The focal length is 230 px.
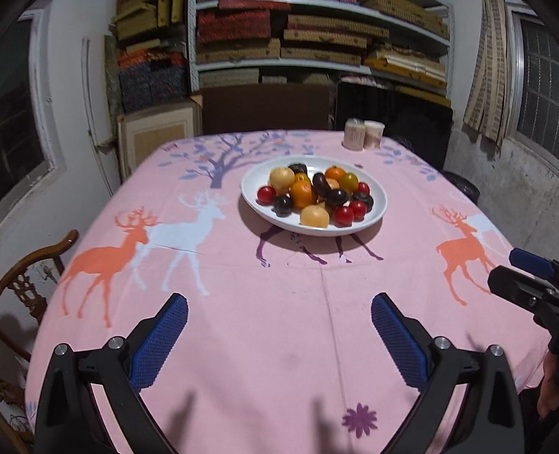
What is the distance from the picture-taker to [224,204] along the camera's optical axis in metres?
0.394

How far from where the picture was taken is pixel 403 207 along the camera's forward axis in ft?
1.327

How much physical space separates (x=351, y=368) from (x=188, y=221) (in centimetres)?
31.5

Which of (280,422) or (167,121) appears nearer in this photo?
(280,422)

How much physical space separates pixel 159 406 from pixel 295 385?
0.431ft

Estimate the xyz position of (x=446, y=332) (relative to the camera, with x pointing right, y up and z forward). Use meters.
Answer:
(0.205, -0.126, 0.196)

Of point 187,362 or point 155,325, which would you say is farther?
point 187,362

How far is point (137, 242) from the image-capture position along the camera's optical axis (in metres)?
0.304

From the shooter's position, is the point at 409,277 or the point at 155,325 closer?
the point at 155,325

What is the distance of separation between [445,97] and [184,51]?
2.065 metres

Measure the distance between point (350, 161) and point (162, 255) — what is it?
507 millimetres

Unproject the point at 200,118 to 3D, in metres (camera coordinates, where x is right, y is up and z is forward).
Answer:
(-0.508, 0.700, 1.272)

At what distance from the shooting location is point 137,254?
0.285 meters

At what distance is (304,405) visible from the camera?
152 millimetres

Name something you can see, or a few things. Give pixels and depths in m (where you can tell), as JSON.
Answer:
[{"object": "white plate", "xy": [378, 212], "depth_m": 0.343}, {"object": "wooden chair", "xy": [22, 285]}]

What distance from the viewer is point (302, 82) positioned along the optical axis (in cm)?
130.8

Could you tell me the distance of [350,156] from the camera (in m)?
0.598

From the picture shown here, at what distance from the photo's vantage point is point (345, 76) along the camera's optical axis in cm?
126.8
